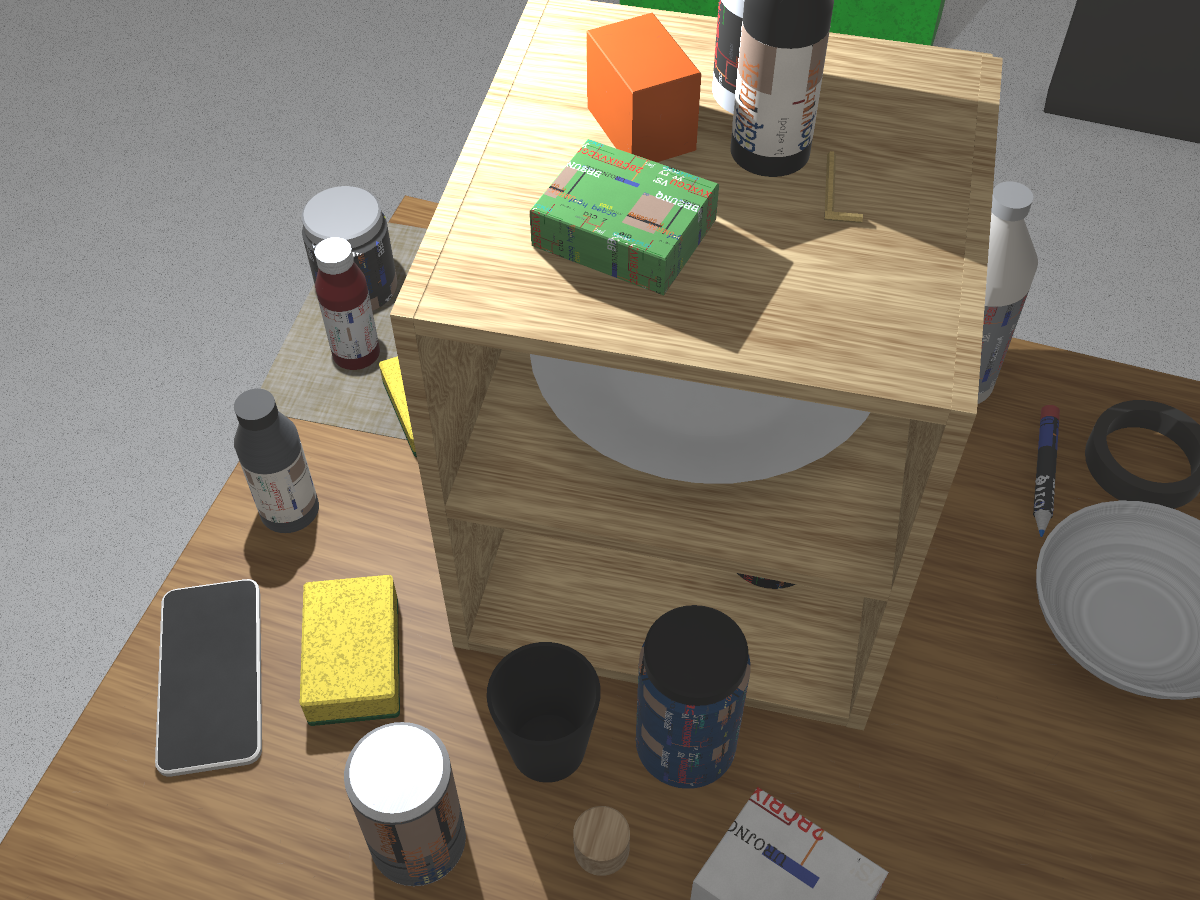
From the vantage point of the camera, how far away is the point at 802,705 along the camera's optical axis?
3.158 feet

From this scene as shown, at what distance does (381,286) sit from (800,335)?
58.6 centimetres

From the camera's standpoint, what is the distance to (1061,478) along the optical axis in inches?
43.36

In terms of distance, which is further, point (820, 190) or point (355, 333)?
point (355, 333)

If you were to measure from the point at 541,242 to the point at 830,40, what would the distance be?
0.265 metres

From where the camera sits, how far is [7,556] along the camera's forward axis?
1.824 metres

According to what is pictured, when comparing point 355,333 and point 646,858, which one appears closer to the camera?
point 646,858

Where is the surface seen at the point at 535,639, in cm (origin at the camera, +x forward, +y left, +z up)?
(99.6, 4.9, -14.3)

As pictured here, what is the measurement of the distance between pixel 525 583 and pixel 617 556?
0.248 ft

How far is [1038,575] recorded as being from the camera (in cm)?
99.2

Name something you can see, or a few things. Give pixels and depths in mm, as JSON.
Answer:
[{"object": "jar", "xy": [691, 695], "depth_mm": 827}, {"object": "bottle", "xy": [274, 463], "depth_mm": 999}]

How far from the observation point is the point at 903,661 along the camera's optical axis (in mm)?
999

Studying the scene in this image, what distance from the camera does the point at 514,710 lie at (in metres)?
0.943

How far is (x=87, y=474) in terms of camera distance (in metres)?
1.908

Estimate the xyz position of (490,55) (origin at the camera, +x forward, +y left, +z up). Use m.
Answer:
(2.495, 0.206, 0.744)

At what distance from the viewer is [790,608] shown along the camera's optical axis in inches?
39.83

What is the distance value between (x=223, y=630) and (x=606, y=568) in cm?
29.7

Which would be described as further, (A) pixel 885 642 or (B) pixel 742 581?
(B) pixel 742 581
